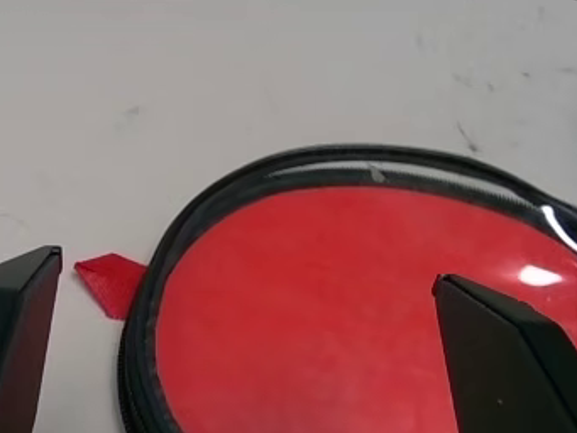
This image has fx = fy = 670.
Between the surface at <303, 327> and the surface at <522, 398>, the one lying at greater depth is the surface at <303, 327>.
Going straight from the surface at <60, 235> to the surface at <303, 327> covers 10.4 cm.
From the lens, the surface at <60, 235> is about 26.1 cm away.
From where the picture was taken, the surface at <528, 241> is about 28.7 cm away.
The estimated depth of the surface at <264, 185> from the camera is 28.0 cm.
Along the camera's viewing axis, the surface at <368, 298> is 25.3 cm out.
